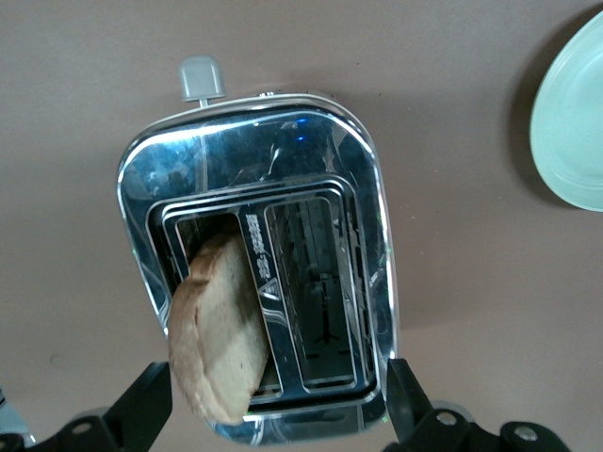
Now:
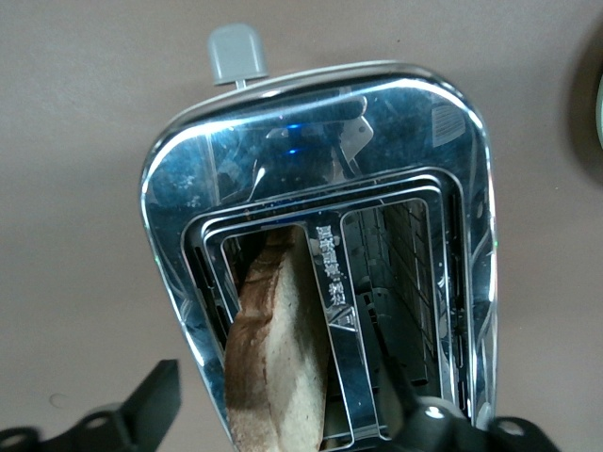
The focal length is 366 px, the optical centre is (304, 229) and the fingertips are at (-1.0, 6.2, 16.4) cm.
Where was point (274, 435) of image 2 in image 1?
[201, 367]
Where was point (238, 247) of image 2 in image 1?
[196, 229]
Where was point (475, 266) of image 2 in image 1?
[370, 253]
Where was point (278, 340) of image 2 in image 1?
[215, 299]
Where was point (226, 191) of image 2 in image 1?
[178, 185]
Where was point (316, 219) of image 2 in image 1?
[246, 209]
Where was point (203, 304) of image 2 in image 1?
[162, 270]
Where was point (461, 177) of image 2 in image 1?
[353, 183]
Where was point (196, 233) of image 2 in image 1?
[158, 215]
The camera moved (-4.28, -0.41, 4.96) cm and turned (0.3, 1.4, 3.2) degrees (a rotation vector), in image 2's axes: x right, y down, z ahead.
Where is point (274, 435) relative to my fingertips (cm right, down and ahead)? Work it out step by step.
Match in image 1: (201, 367)
Lens distortion: small
With the camera's turn undone = (201, 367) rotated by (-0.3, -1.4, -3.2) degrees = (199, 376)
Parallax in x = 199 - 274 = -75 px
Pixels from centre = 199 - 304 = -105 px
Depth = (focal length * move right - pixels from centre * move ahead) / parallax = (366 * (-4.28) - (-105) * 4.96) / (-75) = (-1566.48 - (-520.8)) / (-75) = -1045.68 / (-75) = 13.9 cm
Right of the camera = (x - centre x) * depth / focal length = (274 - 304) * 13.9 / 366 = -1.1 cm
Down from the camera = (y - centre y) * depth / focal length = (435 - 229) * 13.9 / 366 = 7.8 cm
From the fingertips = (right, down, depth) - fingertips = (-1.1, 7.8, 13.9) - (-1.0, 6.2, 16.4) = (-0.1, 1.6, -2.5) cm
Is that point where the fingertips would close? maybe
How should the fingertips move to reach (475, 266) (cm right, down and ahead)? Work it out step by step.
Match in image 1: (370, 253)
Lens distortion: small
With the camera's turn undone = (370, 253) rotated by (-0.3, -1.4, -3.2) degrees = (362, 251)
Parallax in x = 362 - 475 = -113 px
Pixels from centre = 362 - 304 = 58 px
Depth = (focal length * move right - pixels from centre * move ahead) / parallax = (366 * (-4.28) - 58 * 4.96) / (-113) = (-1566.48 - 287.68) / (-113) = -1854.16 / (-113) = 16.4 cm
Right of the camera = (x - centre x) * depth / focal length = (475 - 304) * 16.4 / 366 = 7.7 cm
Down from the camera = (y - centre y) * depth / focal length = (266 - 229) * 16.4 / 366 = 1.7 cm
From the fingertips = (right, down, depth) - fingertips = (7.7, 1.7, 16.4) - (-1.0, 6.2, 16.4) = (8.7, -4.5, 0.0) cm
Is that point where the fingertips would close? no
